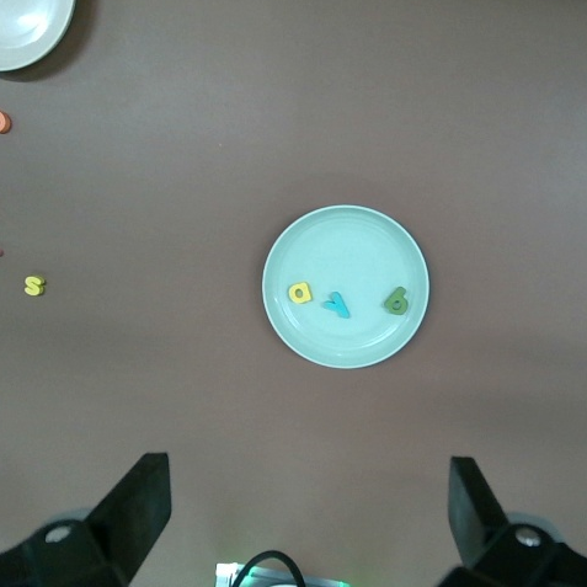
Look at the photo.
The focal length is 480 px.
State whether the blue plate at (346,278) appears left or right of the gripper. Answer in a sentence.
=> With the gripper as reference, the blue plate at (346,278) sits to the right.
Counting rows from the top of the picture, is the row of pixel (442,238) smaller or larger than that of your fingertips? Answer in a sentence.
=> The row number is smaller for pixel (442,238).
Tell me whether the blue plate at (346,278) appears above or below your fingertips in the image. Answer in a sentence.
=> The blue plate at (346,278) appears above the fingertips in the image.
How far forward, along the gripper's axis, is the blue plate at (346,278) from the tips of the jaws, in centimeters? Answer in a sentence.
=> Along where the gripper points, the separation between its tips and the blue plate at (346,278) is 42.7 centimeters.
